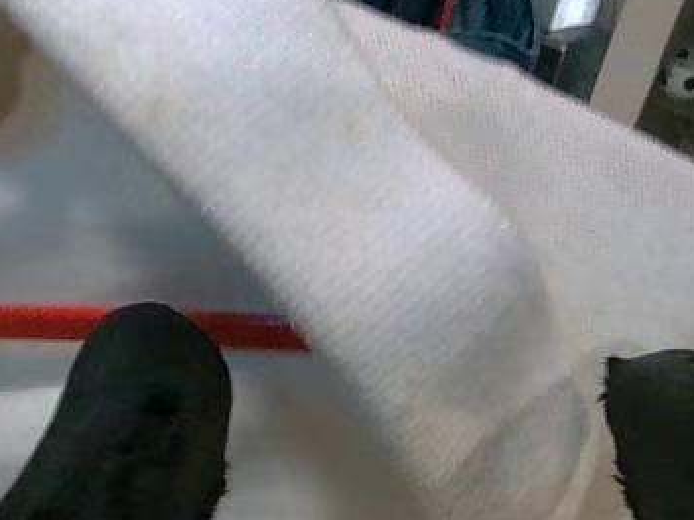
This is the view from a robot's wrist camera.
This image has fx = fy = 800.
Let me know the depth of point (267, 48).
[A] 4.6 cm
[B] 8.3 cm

[B] 8.3 cm

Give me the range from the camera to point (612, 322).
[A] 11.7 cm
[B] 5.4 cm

[A] 11.7 cm

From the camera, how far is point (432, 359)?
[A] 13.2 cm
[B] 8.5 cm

[B] 8.5 cm

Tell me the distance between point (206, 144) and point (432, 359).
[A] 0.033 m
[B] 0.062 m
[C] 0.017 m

[A] 0.033 m

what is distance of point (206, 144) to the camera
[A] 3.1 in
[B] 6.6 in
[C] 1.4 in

[A] 3.1 in

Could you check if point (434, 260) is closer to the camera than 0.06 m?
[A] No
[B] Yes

[A] No

